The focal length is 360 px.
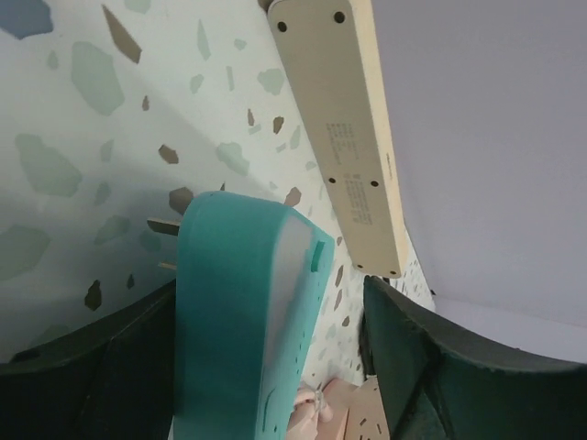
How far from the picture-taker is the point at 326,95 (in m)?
0.206

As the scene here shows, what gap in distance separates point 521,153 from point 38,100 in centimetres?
36.8

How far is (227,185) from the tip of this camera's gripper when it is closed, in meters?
0.058

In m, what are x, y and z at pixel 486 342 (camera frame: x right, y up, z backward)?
(0.043, -0.027, -0.081)

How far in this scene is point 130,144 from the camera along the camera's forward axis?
12.8cm

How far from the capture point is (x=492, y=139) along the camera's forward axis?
32.8 centimetres

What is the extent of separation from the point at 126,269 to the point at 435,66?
257mm

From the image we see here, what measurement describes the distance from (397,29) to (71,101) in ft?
0.736

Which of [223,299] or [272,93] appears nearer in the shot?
[223,299]

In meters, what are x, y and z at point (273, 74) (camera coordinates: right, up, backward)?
(-0.014, 0.082, -0.196)

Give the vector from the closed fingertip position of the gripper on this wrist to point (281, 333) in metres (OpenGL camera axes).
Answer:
(0.002, -0.011, 0.033)

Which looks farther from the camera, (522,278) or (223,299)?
(522,278)

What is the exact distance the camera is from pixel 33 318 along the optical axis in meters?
0.108

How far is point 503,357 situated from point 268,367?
0.067 meters

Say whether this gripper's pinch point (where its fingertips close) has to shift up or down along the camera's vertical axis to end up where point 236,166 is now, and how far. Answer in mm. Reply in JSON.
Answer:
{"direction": "up", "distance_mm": 53}

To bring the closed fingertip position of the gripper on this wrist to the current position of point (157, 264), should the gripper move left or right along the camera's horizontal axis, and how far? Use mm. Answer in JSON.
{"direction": "left", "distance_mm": 50}

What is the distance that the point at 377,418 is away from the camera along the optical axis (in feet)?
0.940

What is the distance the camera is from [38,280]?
0.108 meters

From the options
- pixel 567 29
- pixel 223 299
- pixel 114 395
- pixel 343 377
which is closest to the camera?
pixel 114 395

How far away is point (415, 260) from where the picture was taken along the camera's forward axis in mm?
611

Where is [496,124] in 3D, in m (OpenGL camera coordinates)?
(0.171, 0.086, -0.307)

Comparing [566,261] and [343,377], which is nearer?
[343,377]

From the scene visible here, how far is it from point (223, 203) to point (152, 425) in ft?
0.220

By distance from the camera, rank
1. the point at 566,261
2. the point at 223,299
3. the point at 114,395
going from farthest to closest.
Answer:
the point at 566,261 → the point at 223,299 → the point at 114,395

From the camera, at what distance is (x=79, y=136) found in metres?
0.112

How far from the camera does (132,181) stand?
0.428 ft

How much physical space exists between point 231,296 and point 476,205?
431 mm
